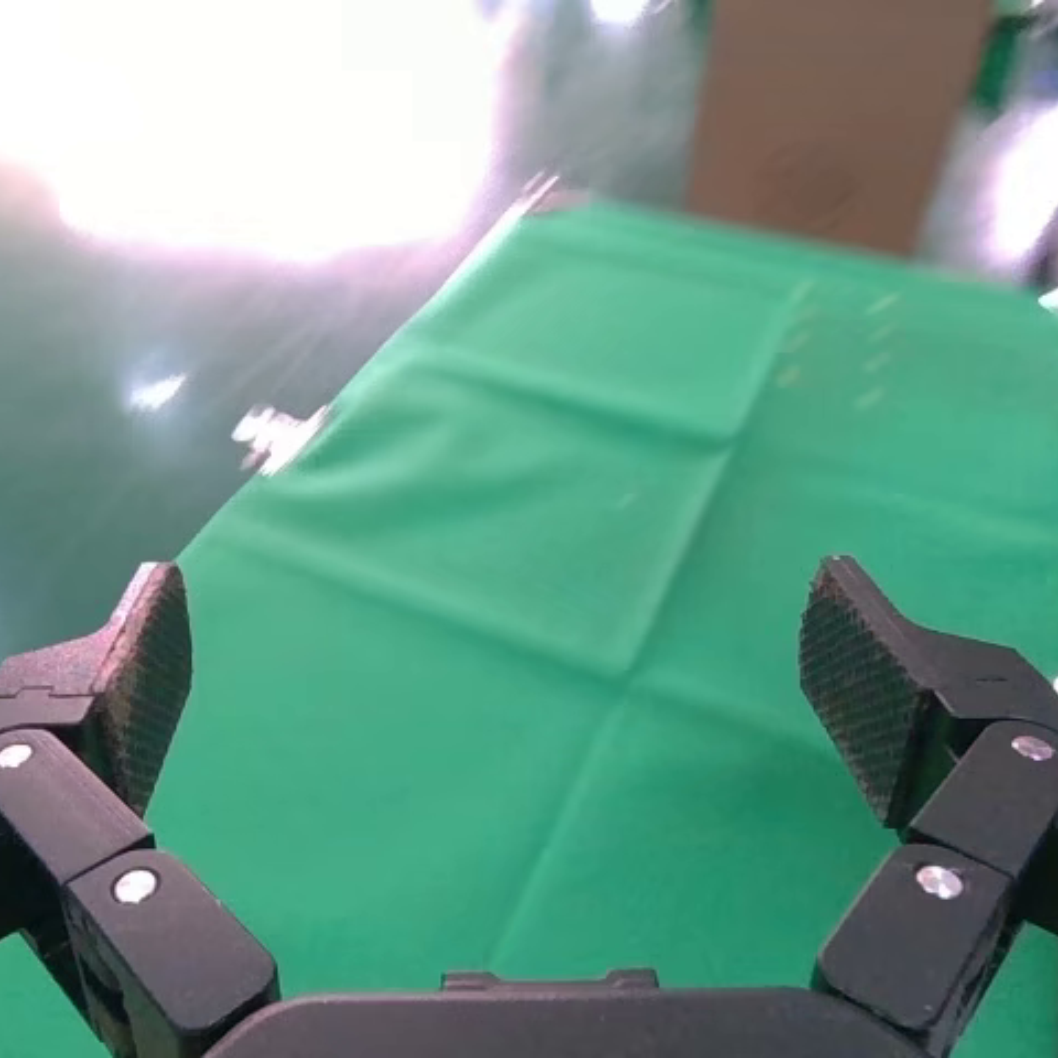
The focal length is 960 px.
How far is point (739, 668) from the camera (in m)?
0.594
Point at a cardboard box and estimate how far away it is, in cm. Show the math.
Location: (840, 76)
Endpoints: (701, 90), (954, 128)
Size in pixels = √((954 - 701)² + (128 - 90)²) = 256 px
True size ≈ 35.3 cm
Depth = focal length × true size / size in pixels = 960 × 35.3 / 256 = 132.4 cm
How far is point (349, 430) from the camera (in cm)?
75.3
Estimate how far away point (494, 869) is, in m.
0.511
